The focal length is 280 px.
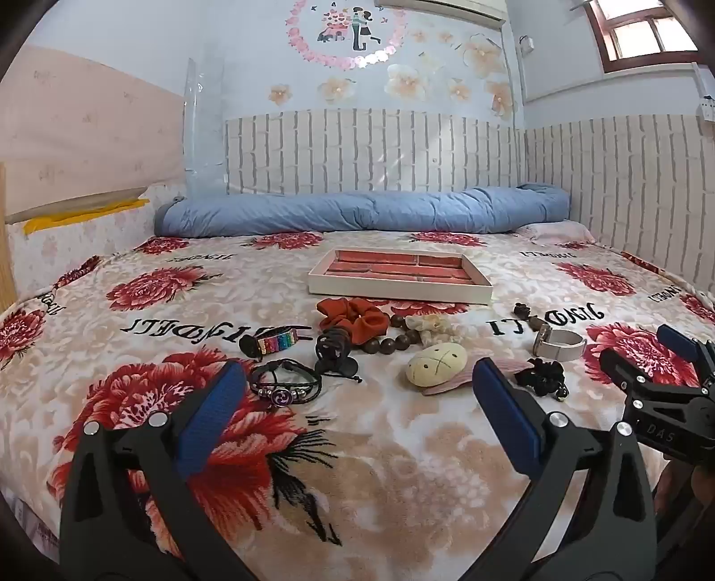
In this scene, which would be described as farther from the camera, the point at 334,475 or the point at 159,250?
the point at 159,250

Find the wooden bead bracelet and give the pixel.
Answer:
(398, 342)

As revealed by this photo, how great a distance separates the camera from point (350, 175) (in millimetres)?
1443

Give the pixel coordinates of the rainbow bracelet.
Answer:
(279, 343)

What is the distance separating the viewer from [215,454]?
161mm

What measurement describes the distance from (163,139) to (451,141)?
5.206 ft

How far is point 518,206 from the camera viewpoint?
1.064 metres

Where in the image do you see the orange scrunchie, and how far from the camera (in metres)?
(353, 315), 0.363 metres

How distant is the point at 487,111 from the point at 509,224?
33.20 inches

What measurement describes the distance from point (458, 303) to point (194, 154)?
162.2 cm

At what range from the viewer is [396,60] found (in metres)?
1.203

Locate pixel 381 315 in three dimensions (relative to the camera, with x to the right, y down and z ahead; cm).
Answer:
(3.0, 3.8, 33.8)

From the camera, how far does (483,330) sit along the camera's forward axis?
372 millimetres

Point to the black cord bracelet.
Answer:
(286, 387)

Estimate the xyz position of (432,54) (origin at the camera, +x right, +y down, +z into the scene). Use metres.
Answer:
(0.453, -1.388, 1.186)

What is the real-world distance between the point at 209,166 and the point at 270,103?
0.504 m

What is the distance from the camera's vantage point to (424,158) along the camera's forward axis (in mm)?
1427

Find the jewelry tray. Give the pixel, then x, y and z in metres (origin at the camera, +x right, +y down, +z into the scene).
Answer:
(452, 293), at (0.164, 0.015, 0.462)

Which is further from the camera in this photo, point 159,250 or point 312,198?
point 312,198

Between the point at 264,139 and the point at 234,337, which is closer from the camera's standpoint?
the point at 234,337

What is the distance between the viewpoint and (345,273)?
0.603 metres

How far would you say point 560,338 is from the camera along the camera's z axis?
309 millimetres

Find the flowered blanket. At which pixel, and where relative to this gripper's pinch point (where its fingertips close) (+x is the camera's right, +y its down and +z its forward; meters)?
(402, 469), offset (0.032, 0.097, 0.032)
